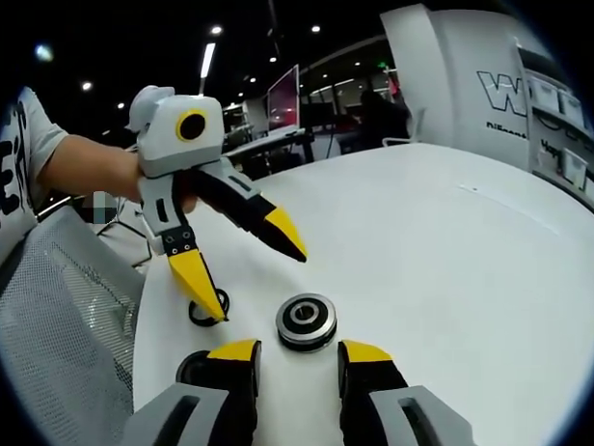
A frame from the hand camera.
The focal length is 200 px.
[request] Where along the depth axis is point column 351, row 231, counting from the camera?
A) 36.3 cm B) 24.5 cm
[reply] B
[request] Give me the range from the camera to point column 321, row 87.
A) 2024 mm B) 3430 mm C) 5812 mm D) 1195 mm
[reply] B
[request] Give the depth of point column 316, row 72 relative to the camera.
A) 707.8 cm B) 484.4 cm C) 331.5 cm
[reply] C
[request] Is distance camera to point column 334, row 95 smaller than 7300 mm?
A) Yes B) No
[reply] A
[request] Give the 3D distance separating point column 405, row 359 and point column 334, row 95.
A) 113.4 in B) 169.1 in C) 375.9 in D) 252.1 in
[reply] B
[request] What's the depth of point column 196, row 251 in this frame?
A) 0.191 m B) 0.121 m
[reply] B
